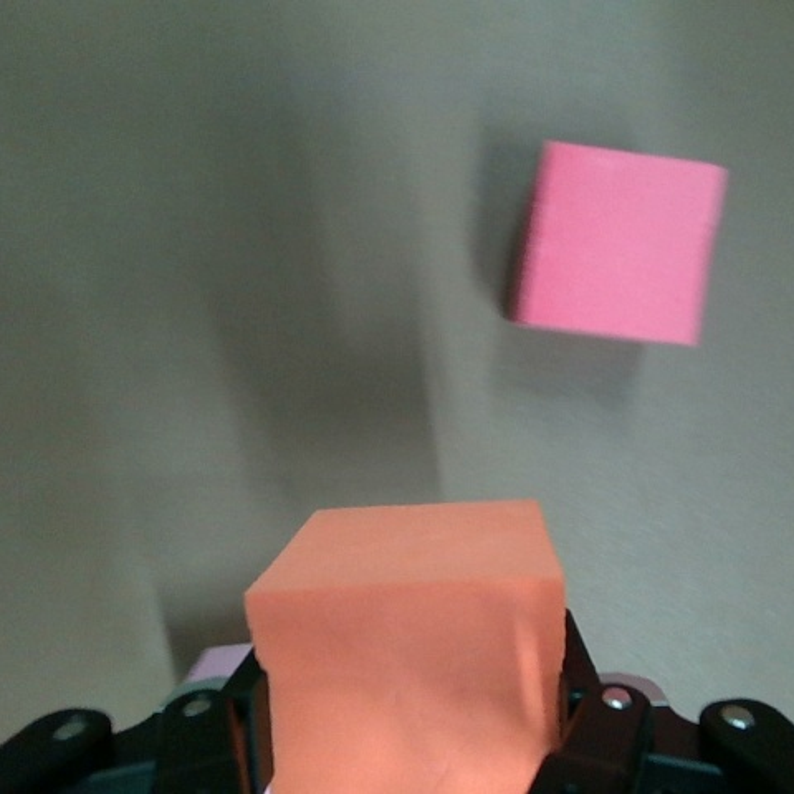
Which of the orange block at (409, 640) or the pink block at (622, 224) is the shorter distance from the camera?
the orange block
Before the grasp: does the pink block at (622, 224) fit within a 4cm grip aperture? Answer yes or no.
no
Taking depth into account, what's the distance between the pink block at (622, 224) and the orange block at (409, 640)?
0.151m
